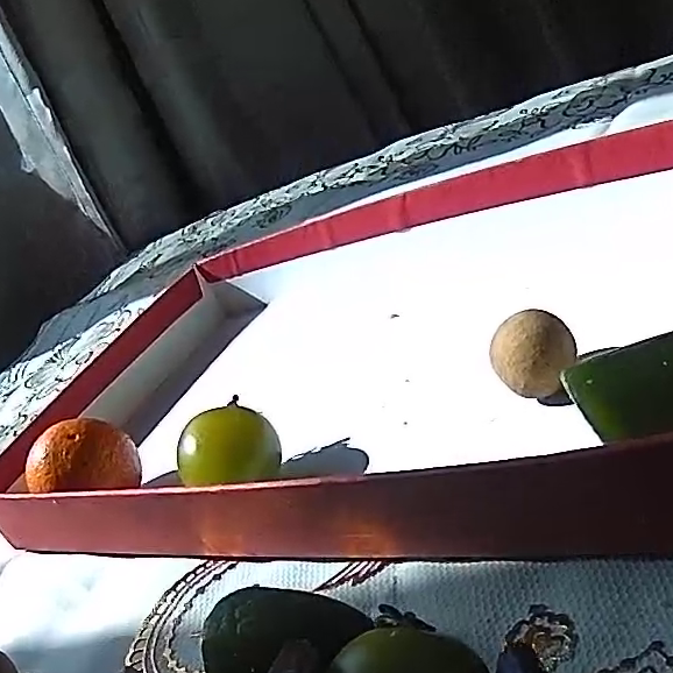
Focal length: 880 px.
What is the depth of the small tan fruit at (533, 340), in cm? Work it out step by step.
True size ≈ 2.6 cm
Endpoints: (525, 397), (539, 308)
Size in pixels = √((539 − 525)² + (397 − 308)²) = 90 px
Distance from the camera = focal length × true size / size in pixels = 880 × 2.6 / 90 = 25.4 cm
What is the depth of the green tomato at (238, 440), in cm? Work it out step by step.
True size ≈ 3.5 cm
Endpoints: (175, 446), (280, 437)
Size in pixels = √((280 − 175)² + (446 − 437)²) = 105 px
Distance from the camera = focal length × true size / size in pixels = 880 × 3.5 / 105 = 29.3 cm
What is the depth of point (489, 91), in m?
1.03
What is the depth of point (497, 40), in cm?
106.9
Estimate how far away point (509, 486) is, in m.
0.19
